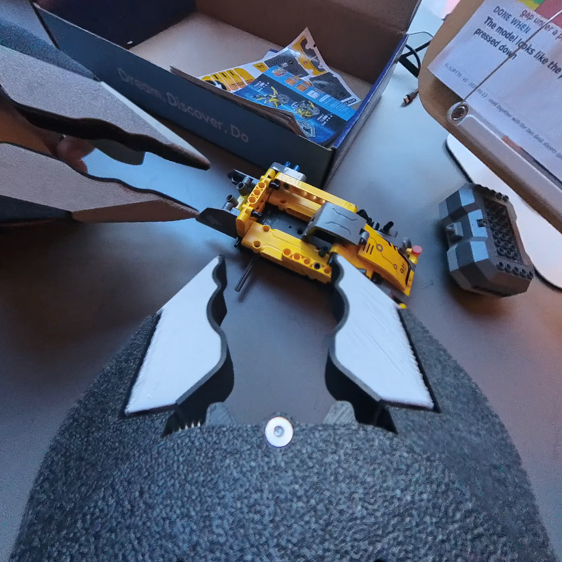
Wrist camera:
the grey brick block near (486,240) camera depth (inches)	7.6
the thin dark rod near (246,274) camera depth (inches)	7.7
the point at (500,421) camera depth (inches)	6.7
the point at (451,467) camera depth (inches)	2.0
the point at (135,155) camera depth (inches)	6.6
